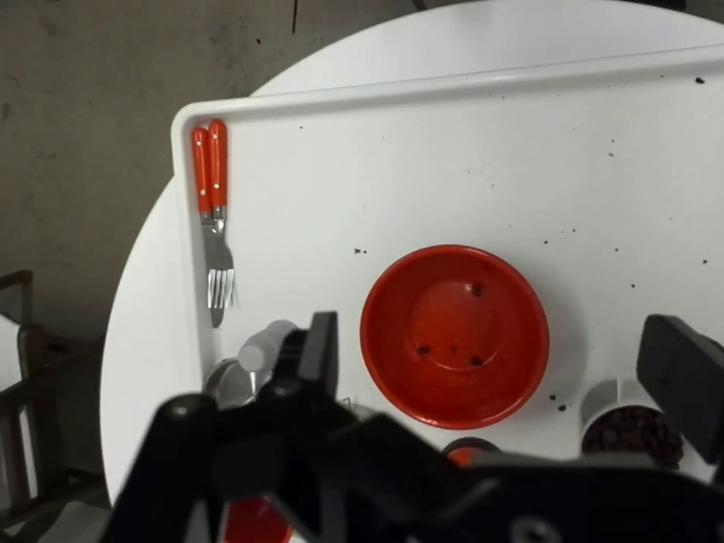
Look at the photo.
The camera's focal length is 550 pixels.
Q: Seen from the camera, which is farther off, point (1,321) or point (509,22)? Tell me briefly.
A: The more distant is point (1,321).
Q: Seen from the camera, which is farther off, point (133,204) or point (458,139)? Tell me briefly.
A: The more distant is point (133,204).
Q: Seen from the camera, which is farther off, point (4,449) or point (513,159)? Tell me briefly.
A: The more distant is point (4,449).
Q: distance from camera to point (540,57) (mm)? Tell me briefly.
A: I'd say 483mm.
